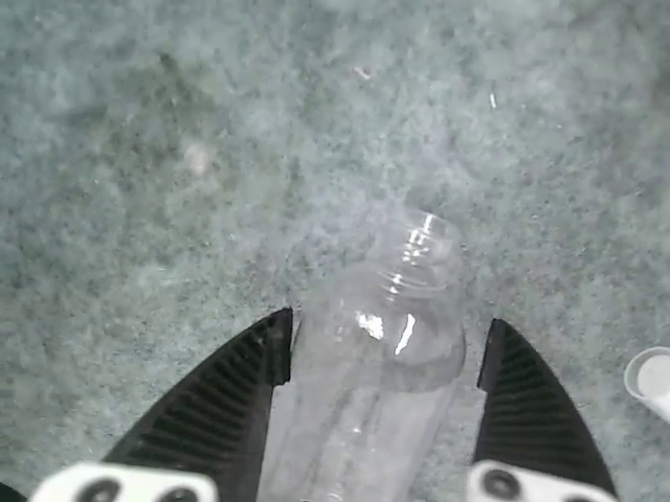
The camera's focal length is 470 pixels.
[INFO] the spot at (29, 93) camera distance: 119 millimetres
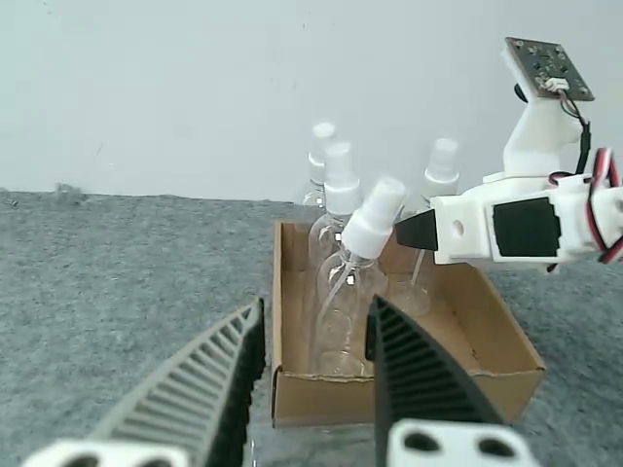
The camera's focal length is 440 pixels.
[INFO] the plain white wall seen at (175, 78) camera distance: 441 millimetres
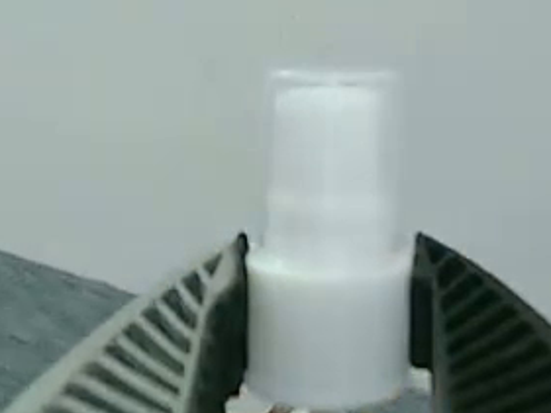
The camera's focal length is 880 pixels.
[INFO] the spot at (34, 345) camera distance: 505 millimetres
